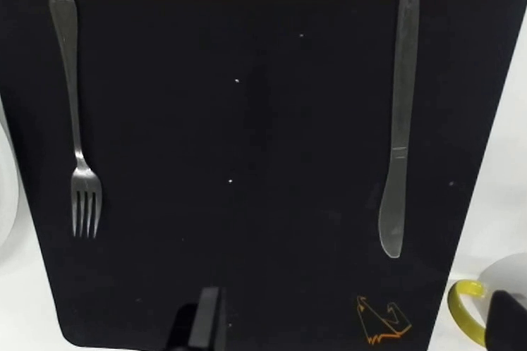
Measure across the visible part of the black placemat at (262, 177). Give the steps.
True span ≈ 36.8 cm
Edge pixels: (21, 177), (477, 177)
Apparent span = 477 - 21 = 456 px
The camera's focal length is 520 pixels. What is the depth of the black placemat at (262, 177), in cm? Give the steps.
Distance = focal length × true span / apparent span = 520 × 36.8 / 456 = 42.0 cm
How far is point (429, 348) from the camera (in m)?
0.52
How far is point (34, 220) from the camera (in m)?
0.45
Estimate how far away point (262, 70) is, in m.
0.37
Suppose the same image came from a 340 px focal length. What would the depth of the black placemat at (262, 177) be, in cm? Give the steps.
Distance = focal length × true span / apparent span = 340 × 36.8 / 456 = 27.4 cm
